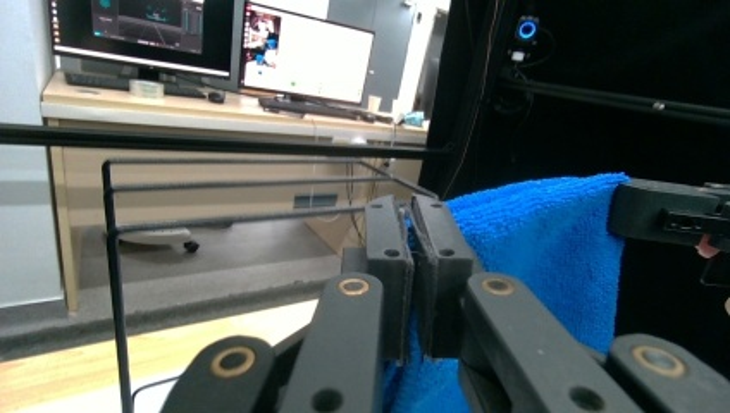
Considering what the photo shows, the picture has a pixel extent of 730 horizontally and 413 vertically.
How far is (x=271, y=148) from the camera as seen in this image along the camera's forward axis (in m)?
1.095

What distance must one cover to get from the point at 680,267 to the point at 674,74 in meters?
0.566

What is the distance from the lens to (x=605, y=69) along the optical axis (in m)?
1.213

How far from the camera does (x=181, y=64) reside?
1.508 m

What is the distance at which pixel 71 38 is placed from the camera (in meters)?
1.297

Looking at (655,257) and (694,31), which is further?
(655,257)

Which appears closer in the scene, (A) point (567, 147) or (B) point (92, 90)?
(B) point (92, 90)

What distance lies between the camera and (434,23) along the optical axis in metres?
5.696

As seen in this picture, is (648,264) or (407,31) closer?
(648,264)

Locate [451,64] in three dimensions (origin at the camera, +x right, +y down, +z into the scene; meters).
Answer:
(0.320, -0.529, 1.385)

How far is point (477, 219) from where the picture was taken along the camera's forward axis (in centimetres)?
14.4

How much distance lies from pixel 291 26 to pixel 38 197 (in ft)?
3.729

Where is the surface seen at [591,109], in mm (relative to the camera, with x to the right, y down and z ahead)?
(767, -331, 1261)

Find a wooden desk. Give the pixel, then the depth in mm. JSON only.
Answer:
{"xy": [173, 104], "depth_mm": 1237}

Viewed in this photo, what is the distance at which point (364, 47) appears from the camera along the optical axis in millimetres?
1811

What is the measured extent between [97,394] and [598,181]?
0.463 metres

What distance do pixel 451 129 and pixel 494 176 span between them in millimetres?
282

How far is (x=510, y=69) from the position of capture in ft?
4.768
